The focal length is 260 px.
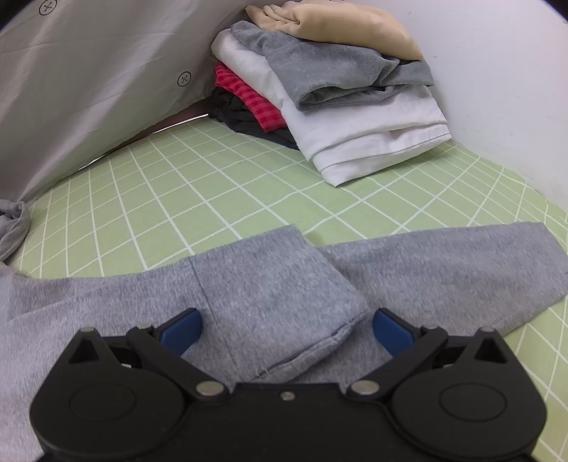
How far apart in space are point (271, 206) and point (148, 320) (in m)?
0.142

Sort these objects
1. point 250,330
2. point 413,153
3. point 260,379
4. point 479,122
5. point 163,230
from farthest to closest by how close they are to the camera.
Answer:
point 479,122 → point 413,153 → point 163,230 → point 250,330 → point 260,379

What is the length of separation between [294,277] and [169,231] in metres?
0.126

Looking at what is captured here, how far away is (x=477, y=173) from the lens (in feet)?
0.997

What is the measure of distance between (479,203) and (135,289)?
0.346 metres

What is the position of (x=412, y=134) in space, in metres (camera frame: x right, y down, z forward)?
(0.148, -0.136, 0.276)

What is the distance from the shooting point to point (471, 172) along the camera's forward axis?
0.304m

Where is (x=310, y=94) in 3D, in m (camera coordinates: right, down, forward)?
(0.022, -0.161, 0.247)

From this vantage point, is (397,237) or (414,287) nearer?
(414,287)

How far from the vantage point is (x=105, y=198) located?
10.16 inches

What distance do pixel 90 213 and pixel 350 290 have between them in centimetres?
28.5

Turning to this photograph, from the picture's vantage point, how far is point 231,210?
23.2 centimetres

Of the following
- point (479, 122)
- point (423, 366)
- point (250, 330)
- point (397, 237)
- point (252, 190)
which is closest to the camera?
point (423, 366)

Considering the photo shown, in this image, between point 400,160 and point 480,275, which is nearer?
point 480,275

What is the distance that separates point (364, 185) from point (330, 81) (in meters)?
0.114

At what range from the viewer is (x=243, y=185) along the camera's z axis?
0.261 m

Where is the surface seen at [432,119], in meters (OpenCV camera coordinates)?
(0.187, -0.168, 0.284)

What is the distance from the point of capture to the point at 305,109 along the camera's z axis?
0.251 m

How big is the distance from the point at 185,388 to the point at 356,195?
0.753ft

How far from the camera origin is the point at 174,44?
0.908 ft

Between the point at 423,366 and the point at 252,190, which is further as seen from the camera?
the point at 252,190

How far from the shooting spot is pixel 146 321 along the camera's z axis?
141 millimetres

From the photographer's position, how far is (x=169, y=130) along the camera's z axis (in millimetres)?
395
